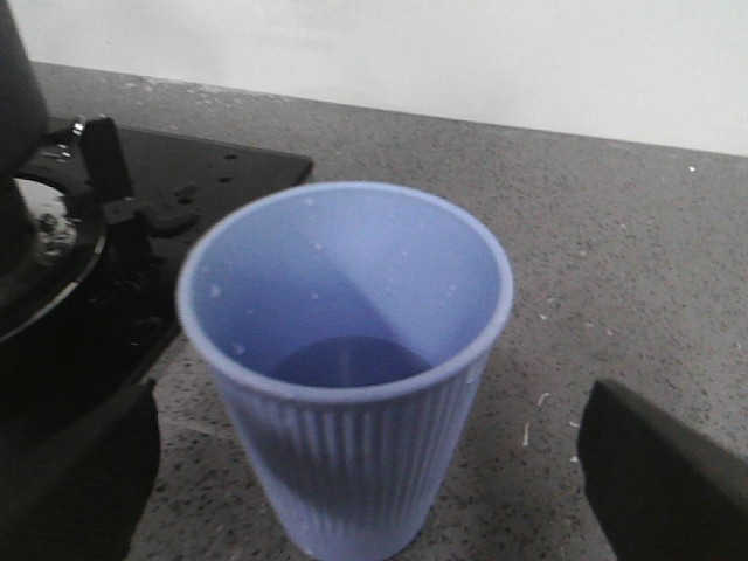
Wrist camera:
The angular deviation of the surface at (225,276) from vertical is 14 degrees.
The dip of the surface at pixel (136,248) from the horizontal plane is 3 degrees.
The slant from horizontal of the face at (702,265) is 0 degrees.
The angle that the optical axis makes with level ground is 41 degrees.
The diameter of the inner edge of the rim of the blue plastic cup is 81 mm.
